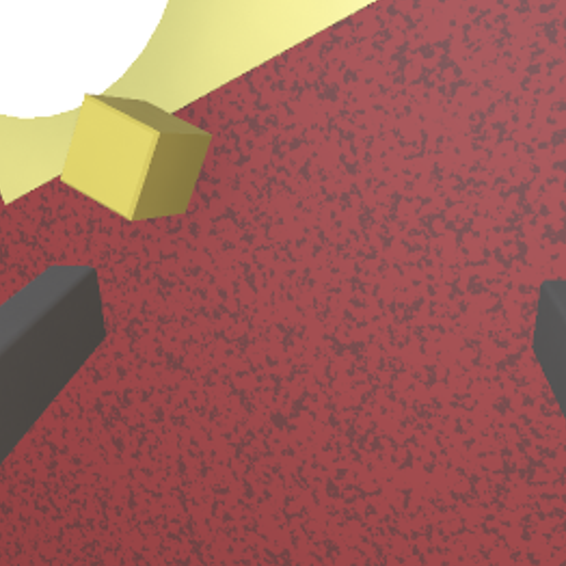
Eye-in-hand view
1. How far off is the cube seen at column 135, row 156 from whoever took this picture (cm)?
About 21.5 centimeters
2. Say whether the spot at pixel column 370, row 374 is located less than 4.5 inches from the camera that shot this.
Nope
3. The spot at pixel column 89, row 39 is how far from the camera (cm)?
About 24.7 centimeters
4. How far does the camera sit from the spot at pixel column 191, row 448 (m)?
About 0.275 meters
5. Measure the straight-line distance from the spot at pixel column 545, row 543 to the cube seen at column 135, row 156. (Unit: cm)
About 20.0 centimeters
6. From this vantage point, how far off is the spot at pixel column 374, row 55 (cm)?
About 20.3 centimeters
